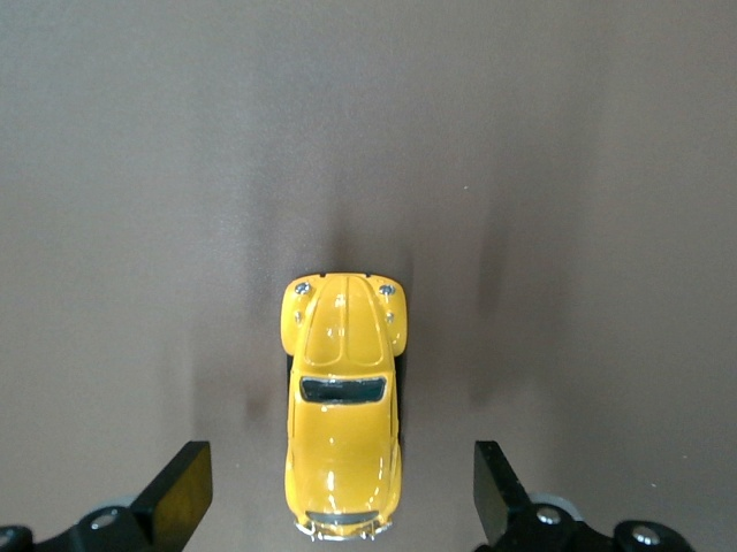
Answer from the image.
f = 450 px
In a straight line, how far is the yellow beetle car at x=343, y=319 from the fingertips? Answer: 4.9 cm
